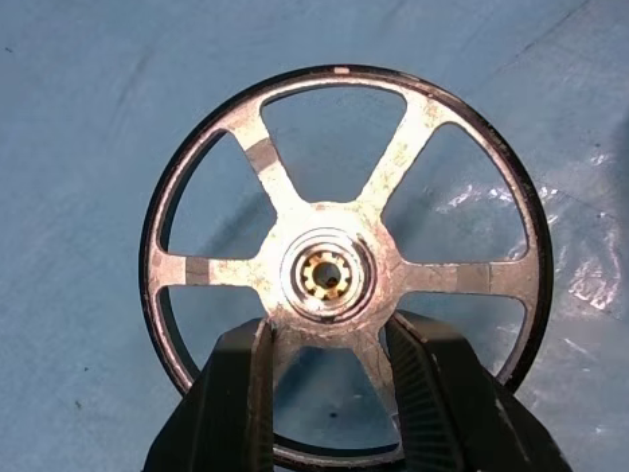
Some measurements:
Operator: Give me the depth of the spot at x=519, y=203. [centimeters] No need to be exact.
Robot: 10
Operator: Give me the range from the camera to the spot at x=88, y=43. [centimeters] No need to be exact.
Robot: 21
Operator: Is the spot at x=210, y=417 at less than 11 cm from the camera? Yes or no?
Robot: yes
